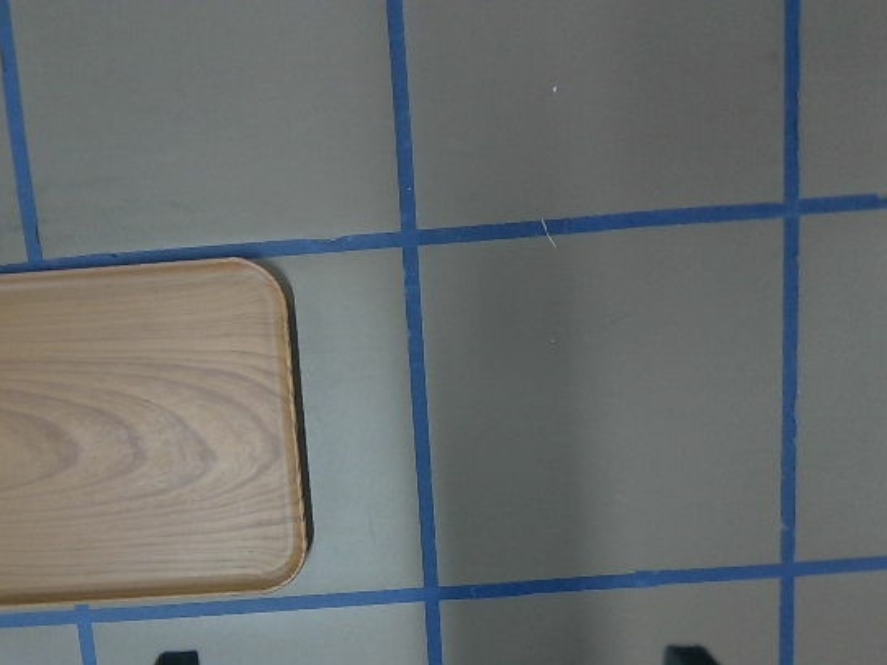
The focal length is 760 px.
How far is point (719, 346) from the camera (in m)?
0.486
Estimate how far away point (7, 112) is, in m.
0.471
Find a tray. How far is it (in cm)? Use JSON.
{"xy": [69, 433], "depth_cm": 49.9}
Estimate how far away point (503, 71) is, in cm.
46.4
